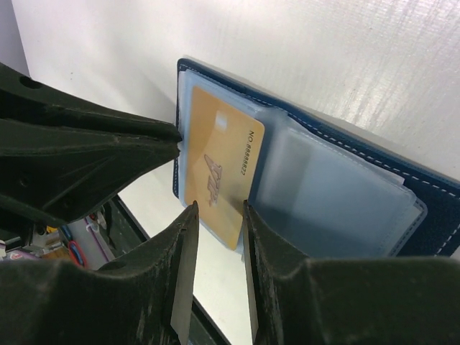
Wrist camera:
How much approach distance remains between the fingertips and the tan-gold credit card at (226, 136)? Measure in cm. Spell it out.

Three centimetres.

Is my end effector aligned on the tan-gold credit card inside 1.2 centimetres?

No.

